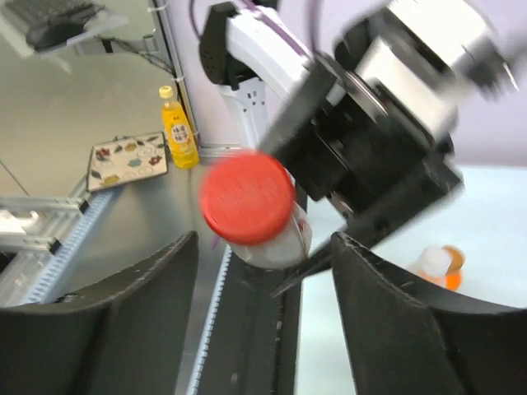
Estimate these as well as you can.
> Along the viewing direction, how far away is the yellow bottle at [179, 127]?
31.1 inches.
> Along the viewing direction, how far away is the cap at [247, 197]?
5.2 inches.
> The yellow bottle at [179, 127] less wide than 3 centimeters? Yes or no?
No.
